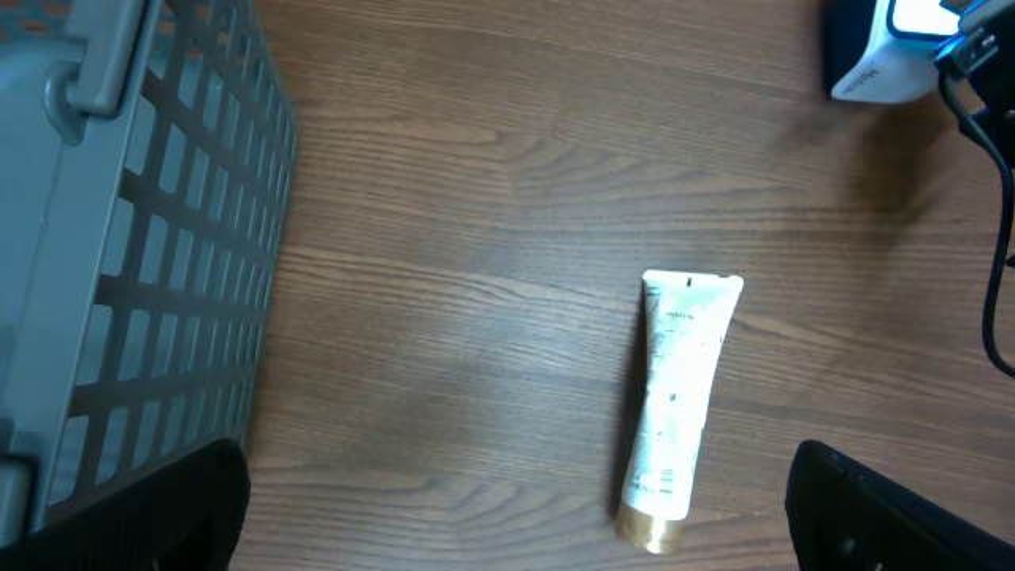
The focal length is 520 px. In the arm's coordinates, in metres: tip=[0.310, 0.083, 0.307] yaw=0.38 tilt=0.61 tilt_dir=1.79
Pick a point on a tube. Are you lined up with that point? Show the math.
Tube: at (689, 298)
Spot straight below the gripper: (463, 385)
Error right in the picture ≈ 0.172 m
Error up in the picture ≈ 0.068 m
Picture right, in the arm's axes = (cos(yaw), sin(yaw)) = (cos(0.38), sin(0.38)) = (0.929, 0.371)
Picture up, in the arm's axes = (-sin(yaw), cos(yaw)) = (-0.371, 0.929)
Move = error right * picture right + error up * picture up = 0.172 * (0.929, 0.371) + 0.068 * (-0.371, 0.929) = (0.135, 0.127) m
Target = tip + move = (0.310, 0.083) + (0.135, 0.127) = (0.445, 0.210) m
Length of the move = sqrt(0.135^2 + 0.127^2) = 0.185 m
Lined up (within 0.02 m)? 0.185 >= 0.02, so no
